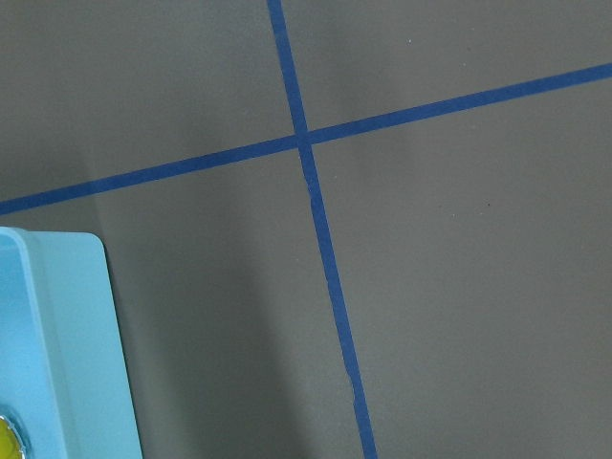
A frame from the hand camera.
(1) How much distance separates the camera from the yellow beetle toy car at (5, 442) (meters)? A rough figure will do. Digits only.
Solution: 0.32
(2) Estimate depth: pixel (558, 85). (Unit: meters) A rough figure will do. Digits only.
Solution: 0.33
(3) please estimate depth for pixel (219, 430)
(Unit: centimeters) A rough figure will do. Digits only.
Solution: 35
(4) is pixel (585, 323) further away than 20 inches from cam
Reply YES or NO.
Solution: NO.
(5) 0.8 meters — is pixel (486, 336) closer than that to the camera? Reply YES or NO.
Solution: YES.
